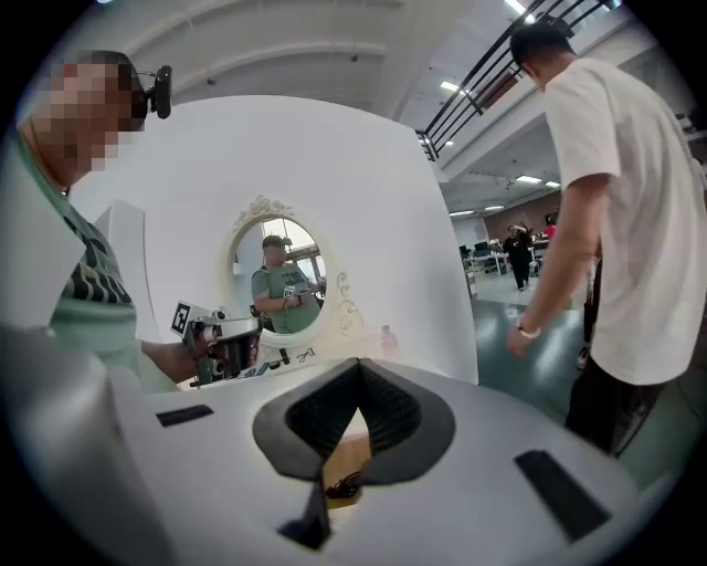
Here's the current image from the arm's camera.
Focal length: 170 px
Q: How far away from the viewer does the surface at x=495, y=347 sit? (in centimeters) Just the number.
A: 153.0
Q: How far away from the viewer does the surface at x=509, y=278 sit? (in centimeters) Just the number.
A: 406.7
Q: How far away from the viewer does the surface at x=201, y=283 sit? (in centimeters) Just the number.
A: 64.6
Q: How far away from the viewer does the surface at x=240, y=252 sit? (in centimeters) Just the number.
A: 70.7
